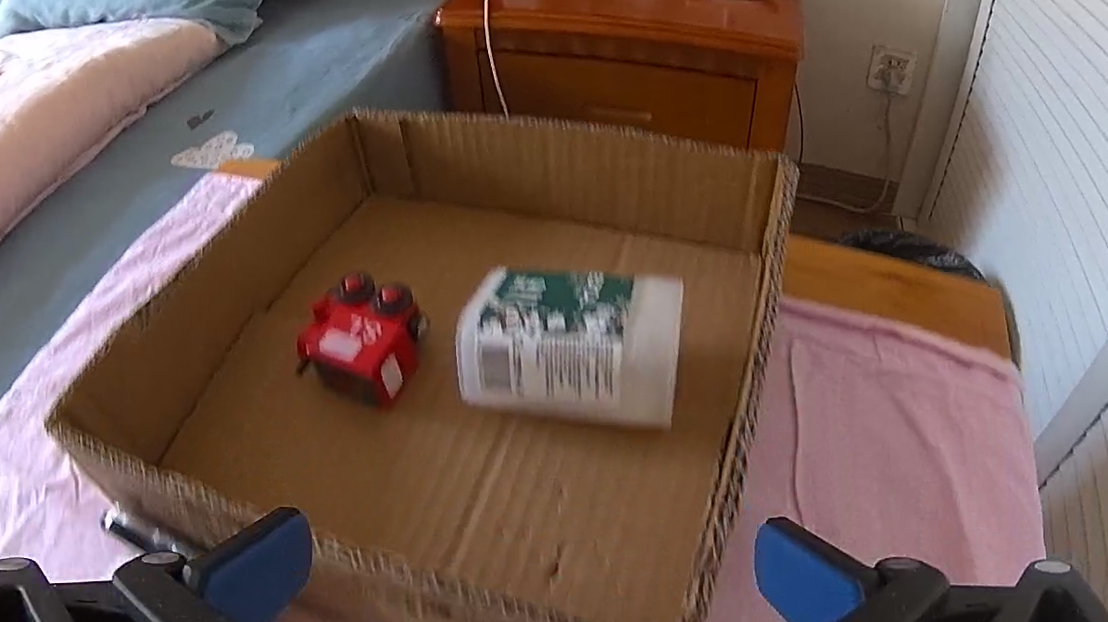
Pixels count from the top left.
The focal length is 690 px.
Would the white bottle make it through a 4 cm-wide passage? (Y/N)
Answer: N.
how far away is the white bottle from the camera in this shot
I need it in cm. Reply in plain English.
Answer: 24.9 cm, roughly.
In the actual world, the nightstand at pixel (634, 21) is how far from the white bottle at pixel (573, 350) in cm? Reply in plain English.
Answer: About 67.3 cm.
